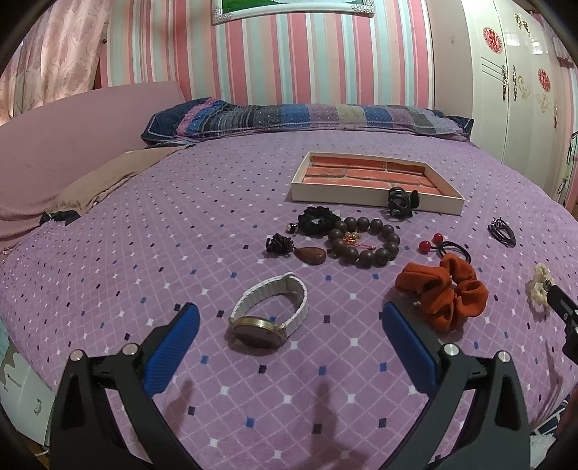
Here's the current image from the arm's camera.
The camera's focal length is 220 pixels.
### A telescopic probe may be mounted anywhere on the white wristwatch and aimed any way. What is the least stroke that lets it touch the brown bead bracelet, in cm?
6.4

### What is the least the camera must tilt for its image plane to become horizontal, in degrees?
56

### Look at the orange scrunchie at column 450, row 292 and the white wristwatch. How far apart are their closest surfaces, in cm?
8.4

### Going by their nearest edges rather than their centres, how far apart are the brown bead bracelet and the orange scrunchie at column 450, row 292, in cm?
4.9

